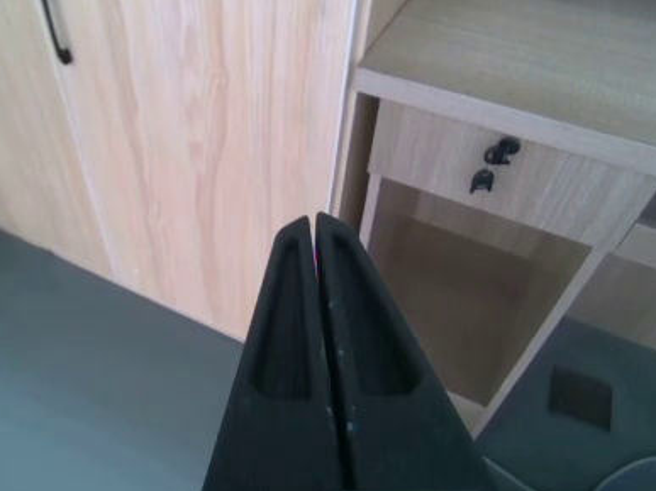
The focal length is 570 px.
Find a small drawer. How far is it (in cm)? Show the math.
Pixel: (560, 192)
Edge pixels: (375, 138), (636, 215)
Size in the image = √((636 − 375)² + (215 − 138)²) = 272 px
Real size ≈ 28.0 cm
Depth = focal length × real size / size in the image = 570 × 28.0 / 272 = 58.7 cm
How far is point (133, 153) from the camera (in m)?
0.840
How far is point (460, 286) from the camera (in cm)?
109.1
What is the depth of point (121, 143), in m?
0.837
